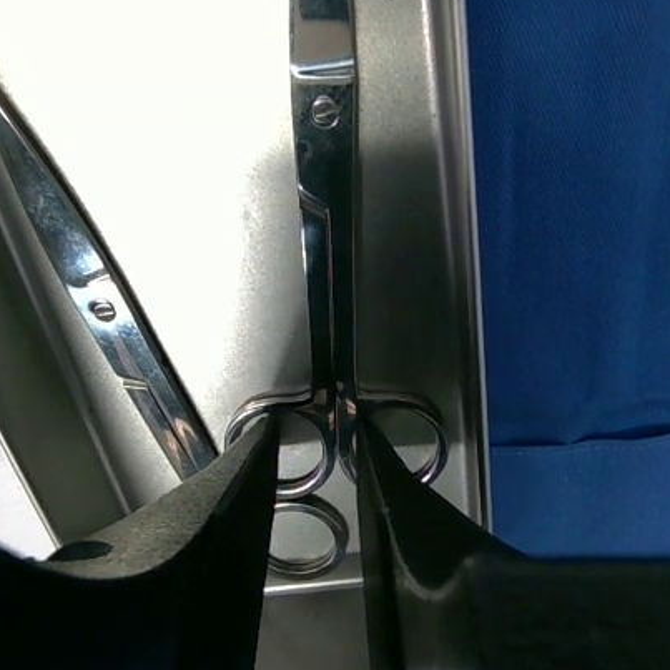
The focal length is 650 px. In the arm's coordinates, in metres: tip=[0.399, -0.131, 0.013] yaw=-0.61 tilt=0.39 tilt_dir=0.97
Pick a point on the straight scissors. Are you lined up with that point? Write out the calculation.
Straight scissors: pixel (321, 5)
Spot straight below the gripper: (314, 428)
Offset right in the picture ≈ 0.002 m
Offset up in the picture ≈ 0.087 m
Picture right, in the arm's axes = (cos(yaw), sin(yaw)) = (cos(-0.61), sin(-0.61)) = (0.820, -0.573)
Picture up, in the arm's axes = (-sin(yaw), cos(yaw)) = (0.573, 0.820)
Move = offset right × picture right + offset up × picture up = 0.002 × (0.820, -0.573) + 0.087 × (0.573, 0.820) = (0.051, 0.070) m
New position = tip + move = (0.399, -0.131) + (0.051, 0.070) = (0.450, -0.061) m
Length of the move = √(0.051² + 0.070²) = 0.087 m
Lined up (within 0.02 m)? 0.087 ≥ 0.02, so no
